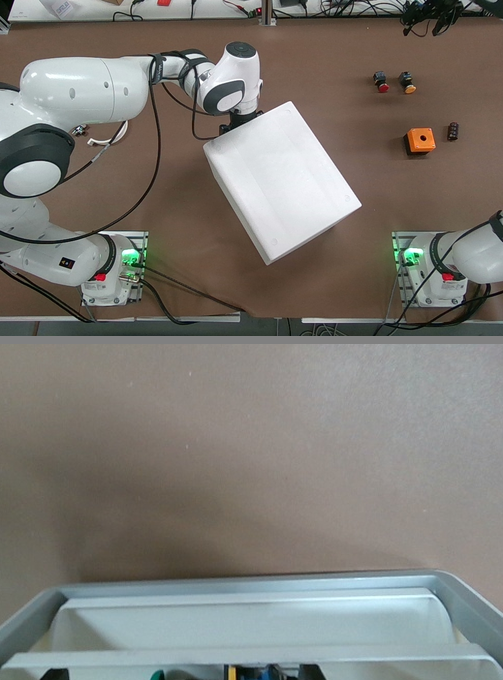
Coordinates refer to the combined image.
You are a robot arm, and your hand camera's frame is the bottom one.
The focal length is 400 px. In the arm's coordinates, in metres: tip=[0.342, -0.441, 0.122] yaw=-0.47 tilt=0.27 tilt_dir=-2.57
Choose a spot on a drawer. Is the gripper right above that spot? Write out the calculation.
Drawer: at (251, 654)
Going straight down, the gripper lands at: (221, 556)
Error right in the picture: about 0.025 m
Error up in the picture: about -0.014 m
Picture right, in the arm's axes = (cos(yaw), sin(yaw)) = (cos(-0.47), sin(-0.47)) = (0.892, -0.453)
Picture up, in the arm's axes = (-sin(yaw), cos(yaw)) = (0.453, 0.892)
Move = error right * picture right + error up * picture up = 0.025 * (0.892, -0.453) + (-0.014) * (0.453, 0.892) = (0.016, -0.024) m
Goal = tip + move = (0.342, -0.441) + (0.016, -0.024) = (0.358, -0.465) m
Length of the move = sqrt(0.016^2 + (-0.024)^2) = 0.029 m
Lined up (within 0.02 m)? 0.029 >= 0.02, so no
